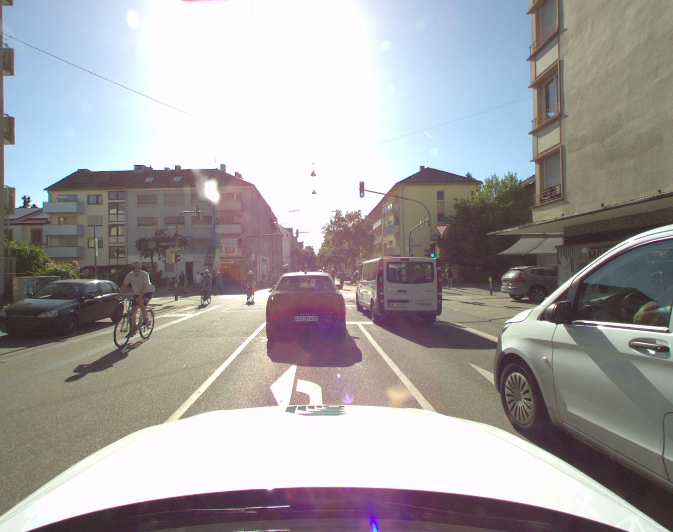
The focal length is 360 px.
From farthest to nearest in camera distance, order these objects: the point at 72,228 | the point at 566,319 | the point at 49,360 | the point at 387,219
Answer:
the point at 387,219
the point at 72,228
the point at 49,360
the point at 566,319

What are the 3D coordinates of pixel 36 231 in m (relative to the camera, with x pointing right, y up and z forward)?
(-38.02, 4.32, 42.95)

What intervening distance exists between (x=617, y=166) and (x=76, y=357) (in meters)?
13.7

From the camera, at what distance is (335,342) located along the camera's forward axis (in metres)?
7.60

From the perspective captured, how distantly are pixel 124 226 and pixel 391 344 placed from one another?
1873 inches

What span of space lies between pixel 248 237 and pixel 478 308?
27.6 metres

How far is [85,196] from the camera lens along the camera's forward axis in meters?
43.4

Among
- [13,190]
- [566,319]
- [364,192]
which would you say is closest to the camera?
[566,319]

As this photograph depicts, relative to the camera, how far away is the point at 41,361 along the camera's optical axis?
625cm

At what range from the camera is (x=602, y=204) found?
974 cm

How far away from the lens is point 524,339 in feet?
11.6

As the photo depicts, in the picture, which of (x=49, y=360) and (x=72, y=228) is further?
(x=72, y=228)

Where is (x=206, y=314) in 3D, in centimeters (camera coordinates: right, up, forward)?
(-502, -182, 1342)

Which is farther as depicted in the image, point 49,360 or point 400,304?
point 400,304

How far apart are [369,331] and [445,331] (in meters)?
2.03

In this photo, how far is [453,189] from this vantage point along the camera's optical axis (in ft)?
151

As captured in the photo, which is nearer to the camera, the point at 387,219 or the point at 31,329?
the point at 31,329

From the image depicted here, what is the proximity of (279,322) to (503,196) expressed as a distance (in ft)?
149

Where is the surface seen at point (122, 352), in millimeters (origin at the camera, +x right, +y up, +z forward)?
(-4281, -1695, 6873)

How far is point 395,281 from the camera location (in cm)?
1017

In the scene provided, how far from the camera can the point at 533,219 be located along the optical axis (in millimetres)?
13944

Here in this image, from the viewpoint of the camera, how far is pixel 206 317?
12.3 meters

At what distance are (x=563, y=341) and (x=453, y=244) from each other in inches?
1764
